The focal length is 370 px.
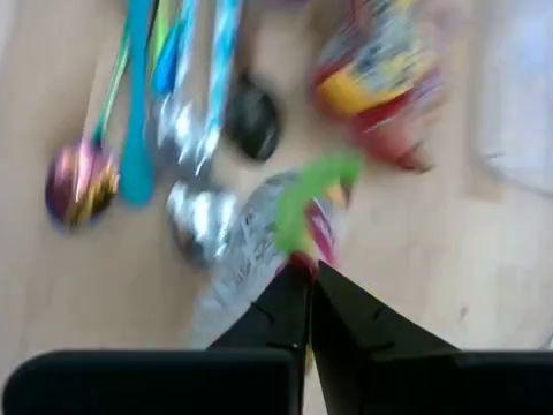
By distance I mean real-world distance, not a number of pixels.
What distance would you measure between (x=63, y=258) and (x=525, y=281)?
38.8 cm

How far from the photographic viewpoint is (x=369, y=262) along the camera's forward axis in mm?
286

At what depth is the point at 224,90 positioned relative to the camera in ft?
0.79

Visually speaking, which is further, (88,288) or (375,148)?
(375,148)

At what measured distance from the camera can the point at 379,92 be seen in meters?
0.23

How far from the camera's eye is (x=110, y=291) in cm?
21.2

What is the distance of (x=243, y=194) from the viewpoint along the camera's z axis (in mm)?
250

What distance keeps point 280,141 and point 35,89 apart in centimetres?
15.3

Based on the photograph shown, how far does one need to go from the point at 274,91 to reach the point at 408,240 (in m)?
0.16

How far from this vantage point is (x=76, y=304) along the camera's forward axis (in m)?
0.20

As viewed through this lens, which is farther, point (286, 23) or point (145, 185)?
point (286, 23)

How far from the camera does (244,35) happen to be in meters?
0.26

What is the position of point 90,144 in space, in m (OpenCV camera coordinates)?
(-0.106, -0.036, 0.210)

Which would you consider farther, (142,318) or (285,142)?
(285,142)

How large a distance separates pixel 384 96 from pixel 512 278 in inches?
9.31

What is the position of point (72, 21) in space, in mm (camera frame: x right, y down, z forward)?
(-121, -110, 216)

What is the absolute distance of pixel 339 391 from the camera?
0.07 metres
